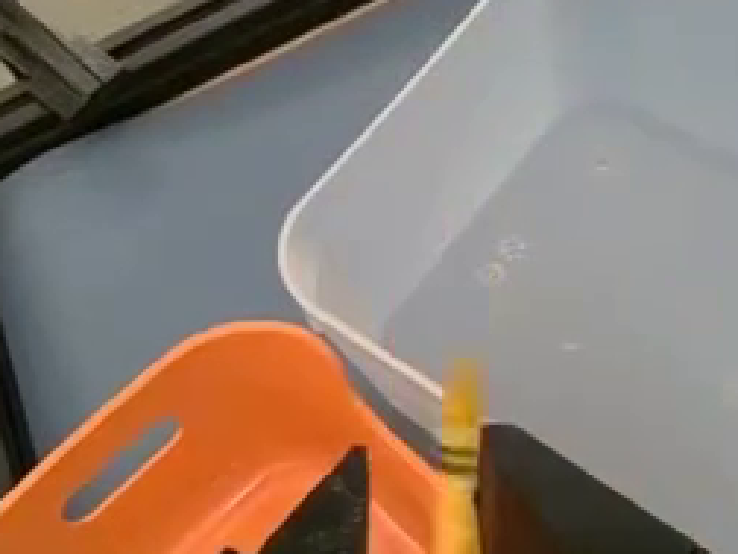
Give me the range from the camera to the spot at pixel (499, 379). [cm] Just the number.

25.4

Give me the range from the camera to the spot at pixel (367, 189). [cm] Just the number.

23.1

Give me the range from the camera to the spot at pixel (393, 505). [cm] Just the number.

23.3

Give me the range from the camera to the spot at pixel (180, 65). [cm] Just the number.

31.6

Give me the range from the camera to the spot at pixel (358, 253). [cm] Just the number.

24.3

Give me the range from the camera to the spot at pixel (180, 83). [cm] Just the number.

31.8

